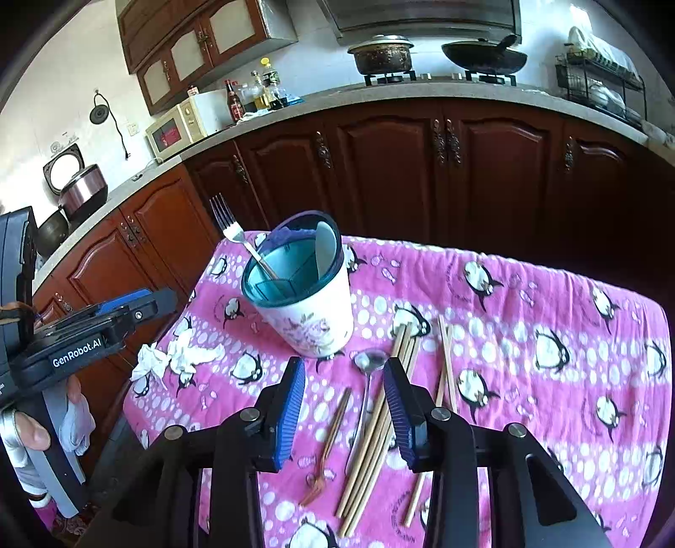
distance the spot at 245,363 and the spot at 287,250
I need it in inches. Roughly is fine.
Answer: About 7 in
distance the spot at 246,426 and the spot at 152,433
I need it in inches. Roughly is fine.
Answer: About 14 in
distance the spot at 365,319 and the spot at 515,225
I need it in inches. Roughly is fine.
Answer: About 30 in
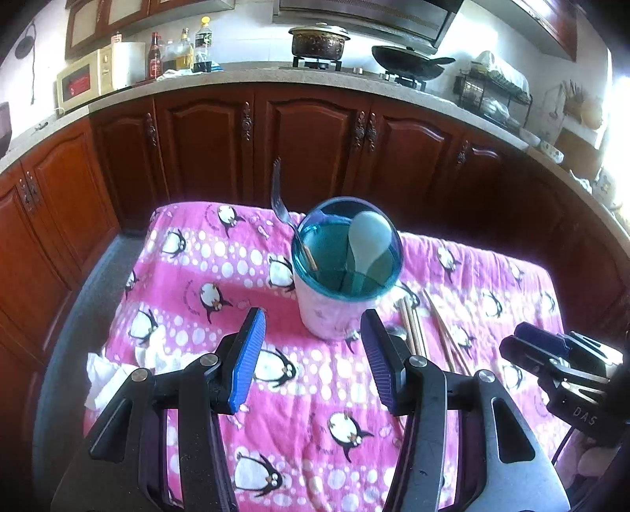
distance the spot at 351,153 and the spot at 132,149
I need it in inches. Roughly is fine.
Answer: About 36 in
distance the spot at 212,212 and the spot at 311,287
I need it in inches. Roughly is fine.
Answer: About 10 in
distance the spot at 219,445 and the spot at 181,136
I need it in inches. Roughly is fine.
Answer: About 39 in
